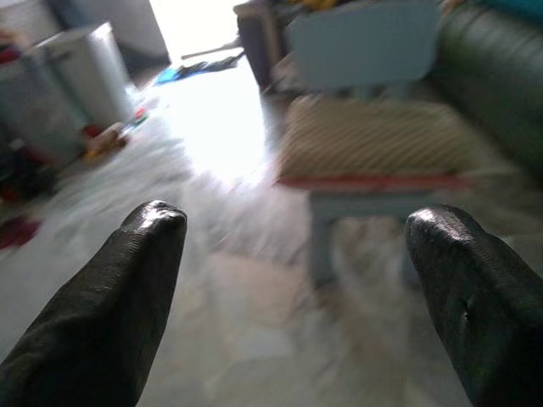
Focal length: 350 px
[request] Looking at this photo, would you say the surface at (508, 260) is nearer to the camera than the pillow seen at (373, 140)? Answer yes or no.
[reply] Yes.
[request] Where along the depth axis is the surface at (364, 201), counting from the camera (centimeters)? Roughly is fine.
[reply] I'd estimate 84 cm.
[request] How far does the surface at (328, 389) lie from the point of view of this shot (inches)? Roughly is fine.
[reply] Looks like 32 in.
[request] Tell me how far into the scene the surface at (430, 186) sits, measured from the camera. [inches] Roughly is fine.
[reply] About 31 in from the camera.
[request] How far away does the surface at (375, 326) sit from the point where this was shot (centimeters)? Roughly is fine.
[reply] The surface at (375, 326) sits about 89 cm away.
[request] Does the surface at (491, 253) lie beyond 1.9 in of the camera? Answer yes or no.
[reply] Yes.
